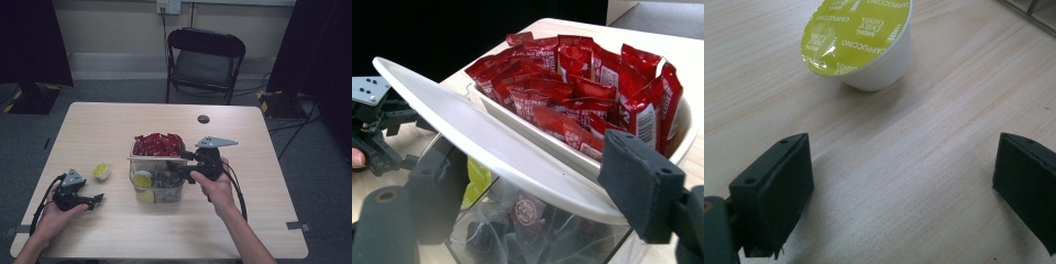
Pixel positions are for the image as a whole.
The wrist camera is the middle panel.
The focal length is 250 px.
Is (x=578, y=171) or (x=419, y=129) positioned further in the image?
(x=419, y=129)

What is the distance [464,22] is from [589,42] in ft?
2.874

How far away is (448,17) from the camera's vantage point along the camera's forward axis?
87.0 cm

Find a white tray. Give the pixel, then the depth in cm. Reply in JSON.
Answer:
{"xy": [690, 124], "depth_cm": 13.1}

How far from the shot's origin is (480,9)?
3.080 ft

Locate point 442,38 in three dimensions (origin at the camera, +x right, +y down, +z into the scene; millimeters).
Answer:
(-315, -344, 885)

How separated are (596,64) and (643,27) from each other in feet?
5.567

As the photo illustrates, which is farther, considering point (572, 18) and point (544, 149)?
point (572, 18)

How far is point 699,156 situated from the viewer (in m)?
0.263

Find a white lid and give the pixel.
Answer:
(501, 143)

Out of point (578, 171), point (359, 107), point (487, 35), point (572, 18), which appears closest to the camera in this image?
point (578, 171)

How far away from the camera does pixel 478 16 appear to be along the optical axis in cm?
94.6

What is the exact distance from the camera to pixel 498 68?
181 mm

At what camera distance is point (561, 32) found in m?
0.540

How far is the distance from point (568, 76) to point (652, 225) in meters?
0.113

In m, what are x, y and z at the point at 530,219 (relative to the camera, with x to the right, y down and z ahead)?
(0.001, 0.052, 0.146)

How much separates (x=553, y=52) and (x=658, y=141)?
0.305 feet

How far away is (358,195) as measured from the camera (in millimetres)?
335

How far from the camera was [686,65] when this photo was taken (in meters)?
0.367
